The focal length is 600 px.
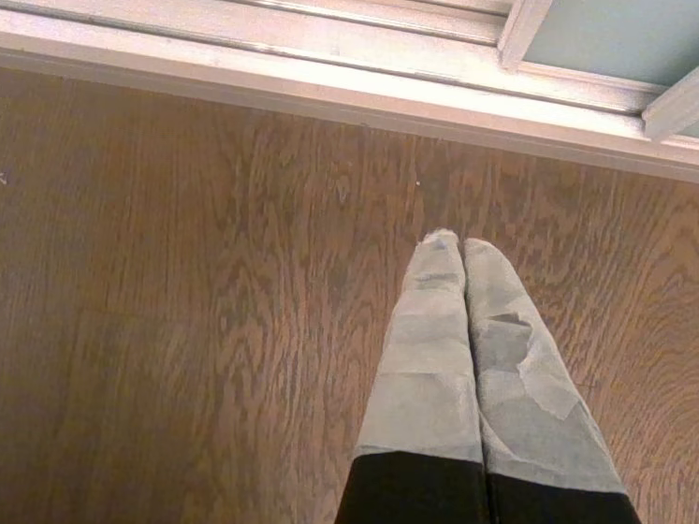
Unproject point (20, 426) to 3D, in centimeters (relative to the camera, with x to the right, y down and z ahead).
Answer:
(-33.0, 16.6, 62.3)

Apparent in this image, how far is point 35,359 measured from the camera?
2.057 ft

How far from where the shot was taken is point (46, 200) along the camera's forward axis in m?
0.64

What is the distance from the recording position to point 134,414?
620 millimetres

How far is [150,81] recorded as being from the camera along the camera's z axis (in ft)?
2.04

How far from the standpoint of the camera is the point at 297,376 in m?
0.61

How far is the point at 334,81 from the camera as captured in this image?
21.92 inches

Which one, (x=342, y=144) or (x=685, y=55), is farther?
(x=342, y=144)

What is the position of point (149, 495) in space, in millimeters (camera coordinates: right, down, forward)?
(-201, 236, 614)

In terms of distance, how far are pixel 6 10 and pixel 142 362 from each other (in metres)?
0.35

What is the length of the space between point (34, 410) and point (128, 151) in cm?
27.9

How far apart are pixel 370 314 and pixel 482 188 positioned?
0.575 ft

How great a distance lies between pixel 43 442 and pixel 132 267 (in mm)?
197

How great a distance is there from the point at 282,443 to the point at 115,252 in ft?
0.85

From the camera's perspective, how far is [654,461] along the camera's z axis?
1.950ft

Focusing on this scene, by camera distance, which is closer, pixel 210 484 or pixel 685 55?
pixel 685 55

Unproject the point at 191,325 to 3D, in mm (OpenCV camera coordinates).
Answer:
(-159, 64, 623)

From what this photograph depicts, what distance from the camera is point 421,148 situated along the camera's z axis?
2.040 feet

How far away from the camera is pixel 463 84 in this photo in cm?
55.3

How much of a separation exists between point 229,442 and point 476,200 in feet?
1.16
